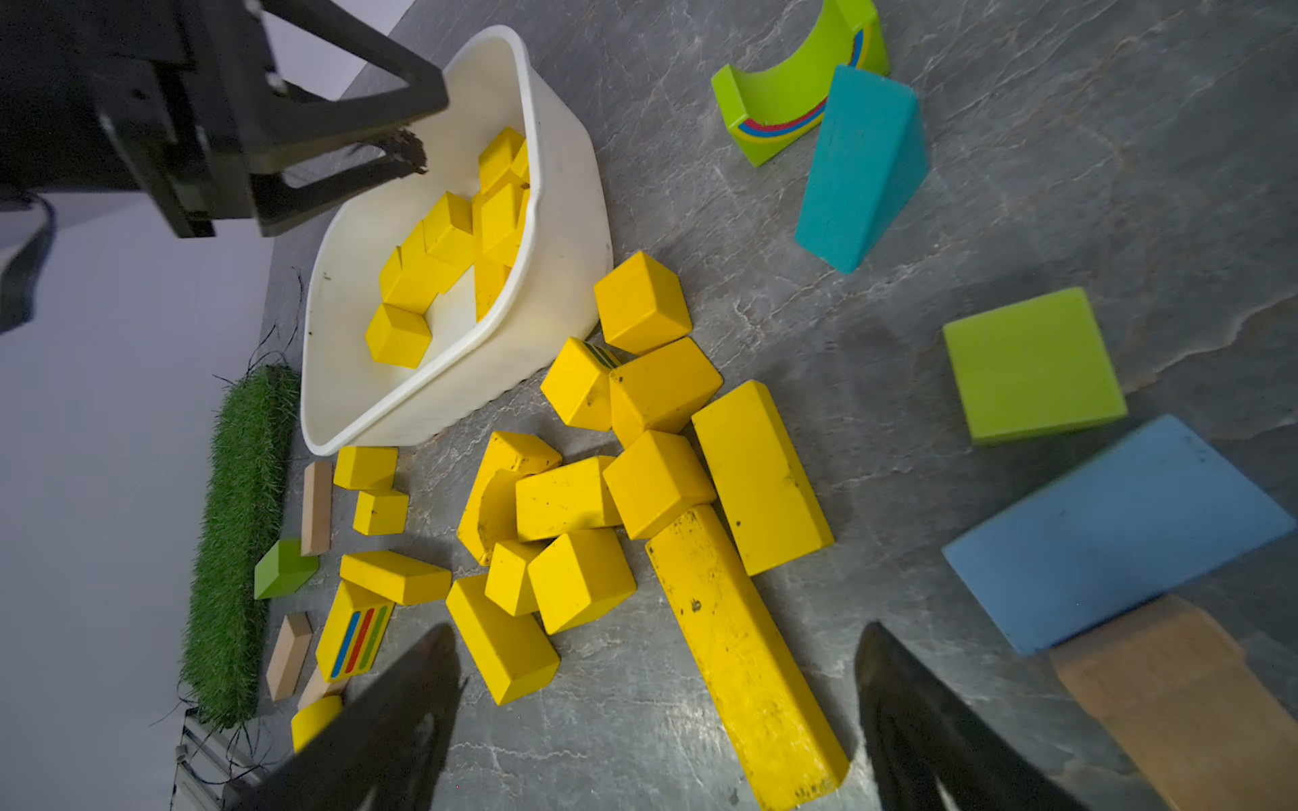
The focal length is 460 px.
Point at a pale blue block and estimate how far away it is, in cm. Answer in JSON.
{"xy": [872, 159], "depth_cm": 14.6}
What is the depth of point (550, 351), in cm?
23.4
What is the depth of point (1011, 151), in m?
0.148
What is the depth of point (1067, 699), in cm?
12.1
